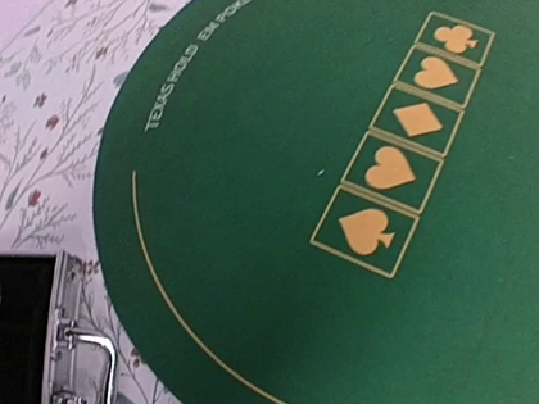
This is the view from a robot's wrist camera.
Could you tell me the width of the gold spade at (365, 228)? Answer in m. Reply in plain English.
I'd say 0.028 metres.

